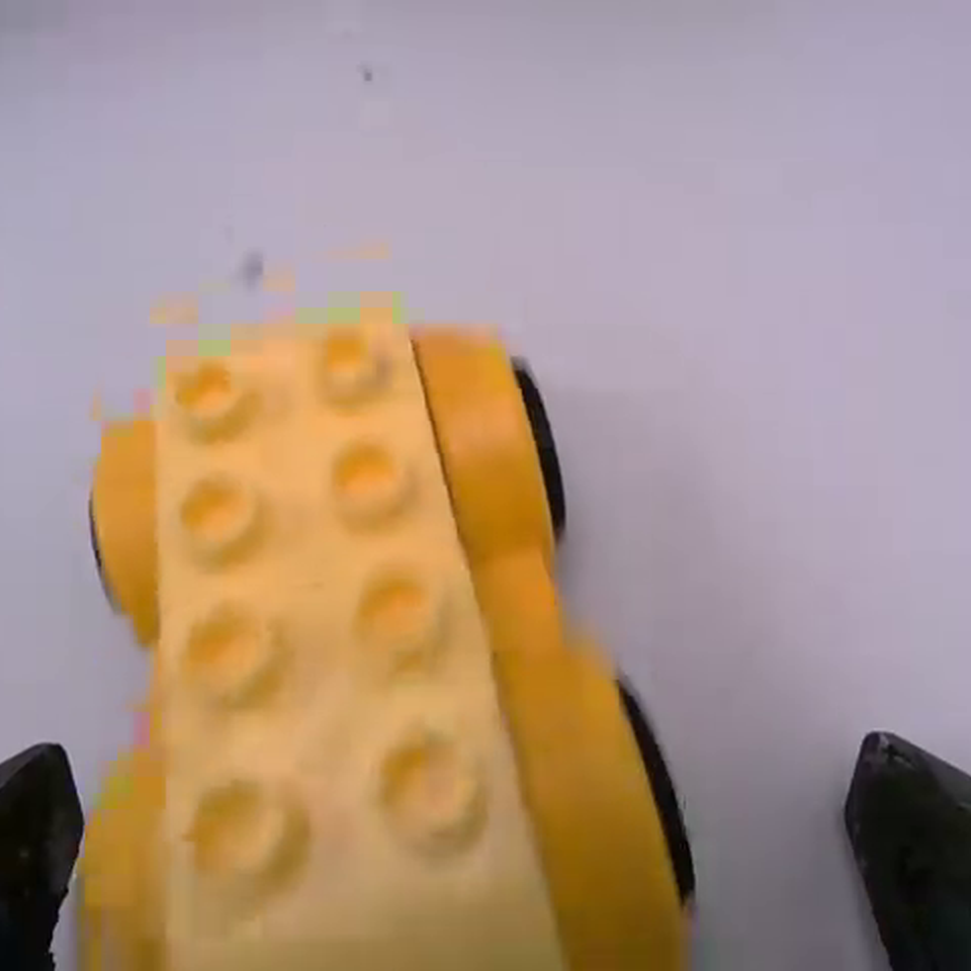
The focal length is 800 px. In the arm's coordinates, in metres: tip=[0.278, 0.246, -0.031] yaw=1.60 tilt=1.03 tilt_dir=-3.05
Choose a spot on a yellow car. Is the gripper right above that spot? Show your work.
Yellow car: at (377, 628)
Spot straight below the gripper: (465, 785)
Offset right in the image: about -0.006 m
Offset up in the image: about 0.008 m
Image right, in the arm's axes = (cos(yaw), sin(yaw)) = (cos(1.60), sin(1.60)) = (-0.029, 1.000)
Image up, in the arm's axes = (-sin(yaw), cos(yaw)) = (-1.000, -0.029)
Move = offset right * image right + offset up * image up = -0.006 * (-0.029, 1.000) + 0.008 * (-1.000, -0.029) = (-0.008, -0.006) m
New position = tip + move = (0.278, 0.246) + (-0.008, -0.006) = (0.270, 0.240) m
Length of the move = sqrt((-0.008)^2 + (-0.006)^2) = 0.010 m
Lined up (within 0.02 m)? 0.010 < 0.02, so yes
